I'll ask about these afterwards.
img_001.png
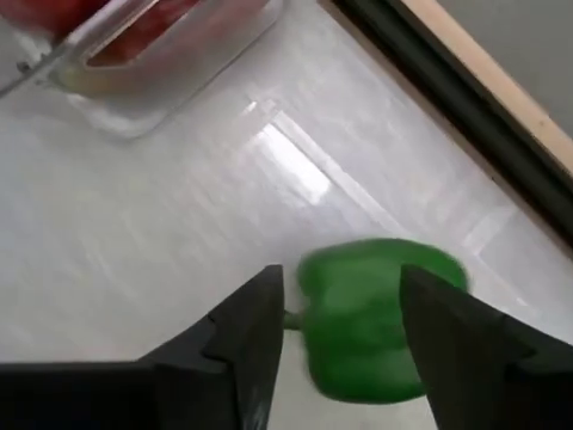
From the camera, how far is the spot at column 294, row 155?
0.237 m

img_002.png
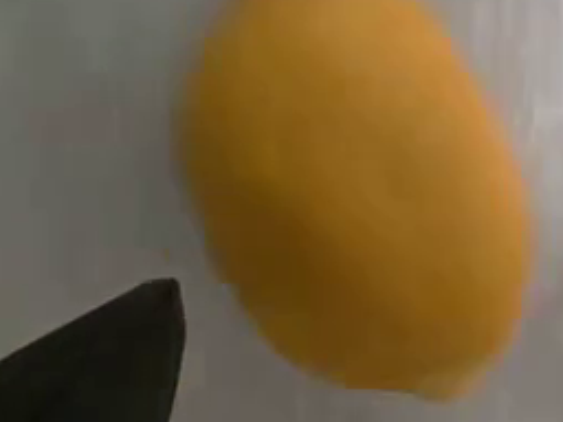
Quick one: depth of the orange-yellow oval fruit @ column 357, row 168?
0.154 m

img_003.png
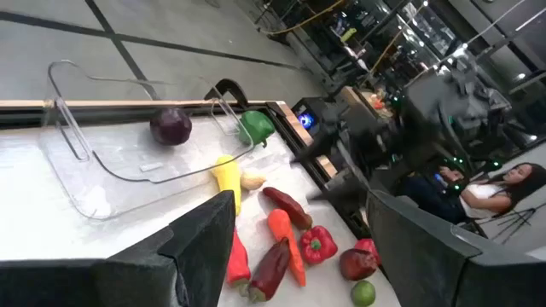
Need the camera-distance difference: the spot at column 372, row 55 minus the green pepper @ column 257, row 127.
3.175 m

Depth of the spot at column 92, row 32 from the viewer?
1.722 m

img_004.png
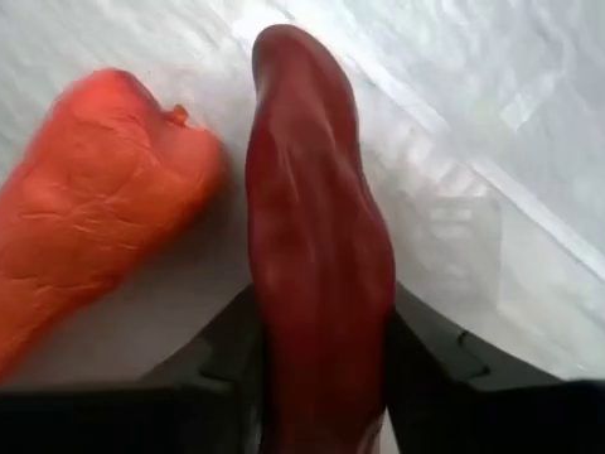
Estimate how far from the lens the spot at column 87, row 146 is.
0.087 m

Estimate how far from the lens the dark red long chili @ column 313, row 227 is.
0.084 m

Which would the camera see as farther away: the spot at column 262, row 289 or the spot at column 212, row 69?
the spot at column 212, row 69

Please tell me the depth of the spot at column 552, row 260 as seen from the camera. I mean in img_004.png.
0.130 m

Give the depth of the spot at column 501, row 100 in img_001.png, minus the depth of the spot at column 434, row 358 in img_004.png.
0.153 m

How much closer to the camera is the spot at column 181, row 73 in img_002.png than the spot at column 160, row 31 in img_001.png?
0.038 m

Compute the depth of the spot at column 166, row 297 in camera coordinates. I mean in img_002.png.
0.102 m

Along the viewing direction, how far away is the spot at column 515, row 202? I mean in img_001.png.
0.229 m

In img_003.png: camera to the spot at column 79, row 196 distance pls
0.338 m

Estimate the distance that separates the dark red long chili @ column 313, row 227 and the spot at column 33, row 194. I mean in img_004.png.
0.064 m

